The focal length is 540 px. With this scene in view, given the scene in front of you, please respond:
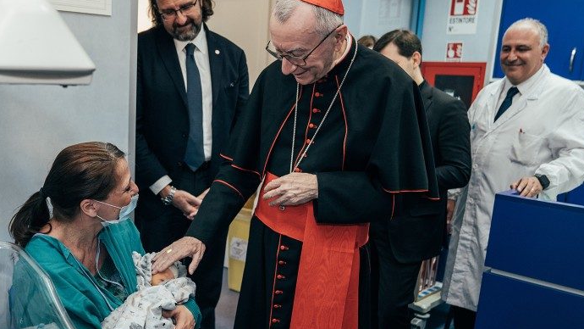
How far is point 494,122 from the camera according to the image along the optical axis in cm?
267

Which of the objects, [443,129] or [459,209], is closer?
[443,129]

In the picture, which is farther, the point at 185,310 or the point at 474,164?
the point at 474,164

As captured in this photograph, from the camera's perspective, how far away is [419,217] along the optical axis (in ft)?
7.93

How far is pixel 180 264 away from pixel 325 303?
18.9 inches

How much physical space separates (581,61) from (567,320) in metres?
2.55

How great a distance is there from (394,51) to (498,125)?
0.66 metres

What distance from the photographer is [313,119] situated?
63.3 inches

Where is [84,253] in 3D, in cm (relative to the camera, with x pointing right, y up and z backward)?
(-60, -26, -155)

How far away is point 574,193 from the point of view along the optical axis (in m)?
3.69

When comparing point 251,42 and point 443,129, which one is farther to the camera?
point 251,42

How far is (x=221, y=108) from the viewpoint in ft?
7.48

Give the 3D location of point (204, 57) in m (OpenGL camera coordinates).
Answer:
(-0.37, 0.46, -2.29)

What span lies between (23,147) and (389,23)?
363 centimetres

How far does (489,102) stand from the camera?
8.95ft

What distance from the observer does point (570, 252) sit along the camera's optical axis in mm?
1821

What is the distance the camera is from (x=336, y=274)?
1580 mm

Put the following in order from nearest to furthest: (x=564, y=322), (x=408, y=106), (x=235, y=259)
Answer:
(x=408, y=106) → (x=564, y=322) → (x=235, y=259)

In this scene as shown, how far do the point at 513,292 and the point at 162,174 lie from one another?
141 centimetres

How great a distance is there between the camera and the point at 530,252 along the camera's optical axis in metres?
1.91

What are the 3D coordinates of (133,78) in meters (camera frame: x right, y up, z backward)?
(-0.60, 0.33, -2.03)

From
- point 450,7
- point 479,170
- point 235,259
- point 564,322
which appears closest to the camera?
point 564,322

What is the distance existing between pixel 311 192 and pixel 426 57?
3645mm
